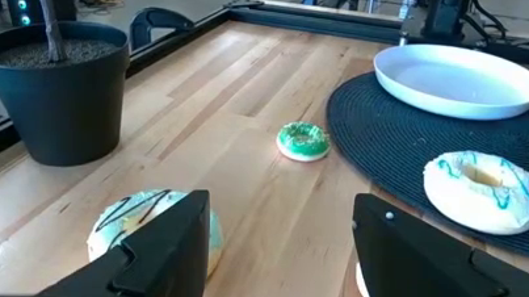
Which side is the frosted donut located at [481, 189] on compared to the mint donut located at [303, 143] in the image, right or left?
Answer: right
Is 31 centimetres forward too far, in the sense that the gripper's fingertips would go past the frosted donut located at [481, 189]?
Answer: yes
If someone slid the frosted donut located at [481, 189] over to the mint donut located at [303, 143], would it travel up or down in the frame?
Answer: up
